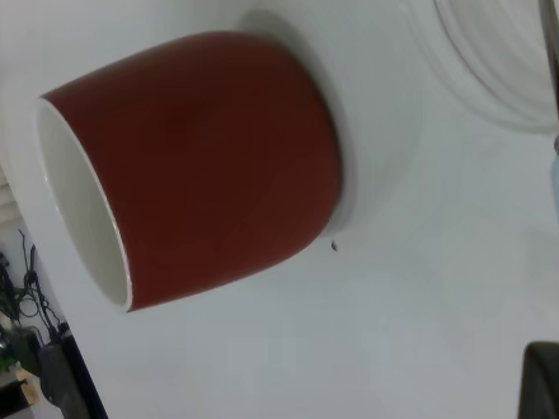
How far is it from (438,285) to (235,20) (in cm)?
13.5

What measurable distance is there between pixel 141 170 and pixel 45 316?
1.30 meters

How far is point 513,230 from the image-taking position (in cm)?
22.1

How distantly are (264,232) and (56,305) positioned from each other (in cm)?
118.1

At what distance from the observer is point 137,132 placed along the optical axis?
246 mm

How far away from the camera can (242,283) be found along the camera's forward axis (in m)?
0.41

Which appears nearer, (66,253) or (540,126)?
(540,126)

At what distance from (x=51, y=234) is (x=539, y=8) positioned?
0.68 metres

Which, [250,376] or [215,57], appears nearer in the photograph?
[215,57]

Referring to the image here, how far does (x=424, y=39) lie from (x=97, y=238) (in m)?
0.15

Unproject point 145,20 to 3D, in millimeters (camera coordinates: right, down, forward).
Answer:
(-68, -96, 392)

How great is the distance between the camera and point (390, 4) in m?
0.23

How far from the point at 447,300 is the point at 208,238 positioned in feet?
0.27

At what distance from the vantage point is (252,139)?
0.26 meters

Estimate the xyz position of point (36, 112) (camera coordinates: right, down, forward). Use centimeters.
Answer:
(-8.4, -3.4, 27.2)

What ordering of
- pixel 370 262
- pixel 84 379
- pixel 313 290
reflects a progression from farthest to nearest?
pixel 84 379
pixel 313 290
pixel 370 262

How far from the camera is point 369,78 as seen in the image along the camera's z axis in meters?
0.25

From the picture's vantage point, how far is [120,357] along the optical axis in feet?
2.38

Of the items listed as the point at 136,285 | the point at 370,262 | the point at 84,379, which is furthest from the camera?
the point at 84,379

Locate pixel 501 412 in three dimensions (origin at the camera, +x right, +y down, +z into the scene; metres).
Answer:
(0.074, 0.067, 0.258)

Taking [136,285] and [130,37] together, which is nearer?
[136,285]

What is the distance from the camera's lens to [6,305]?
1.89 meters

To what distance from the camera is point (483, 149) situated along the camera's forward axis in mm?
218
